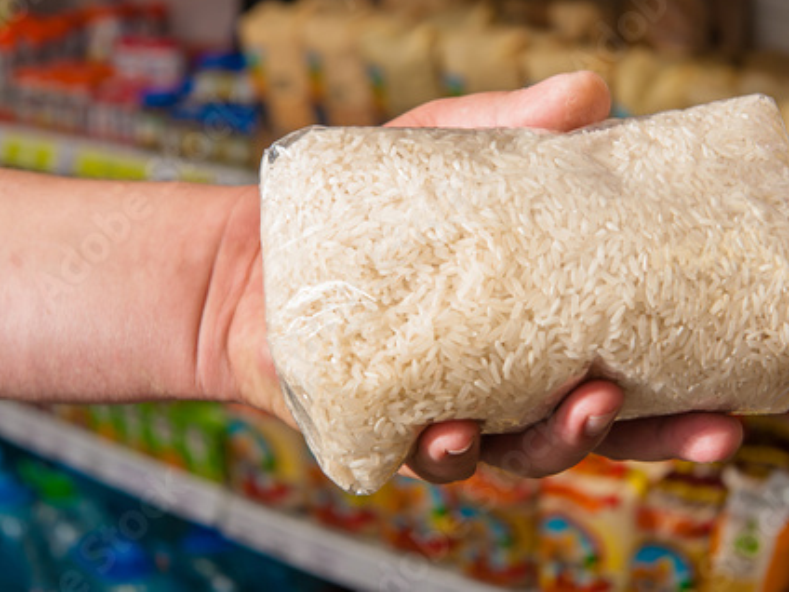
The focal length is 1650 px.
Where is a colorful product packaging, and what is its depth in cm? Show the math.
Location: (497, 527)
Edge pixels: (494, 468), (503, 585)
Size in the image = sqrt((503 - 494)^2 + (585 - 468)^2) = 117 px
Real size: about 10.9 cm
Depth = focal length * real size / size in the image = 1650 * 10.9 / 117 = 153.7 cm
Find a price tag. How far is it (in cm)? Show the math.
Location: (28, 153)
Edge pixels: (0, 148), (56, 159)
Size in the image = sqrt((56 - 0)^2 + (159 - 148)^2) = 57 px
Real size: about 6.4 cm
Depth = focal length * real size / size in the image = 1650 * 6.4 / 57 = 185.3 cm
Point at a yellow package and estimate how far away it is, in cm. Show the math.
Location: (339, 64)
Edge pixels: (335, 10), (345, 123)
Size in the image = sqrt((345 - 335)^2 + (123 - 10)^2) = 113 px
Real size: about 11.4 cm
Depth = focal length * real size / size in the image = 1650 * 11.4 / 113 = 166.5 cm
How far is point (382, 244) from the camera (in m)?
1.01
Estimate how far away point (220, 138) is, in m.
1.71
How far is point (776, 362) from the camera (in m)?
1.05
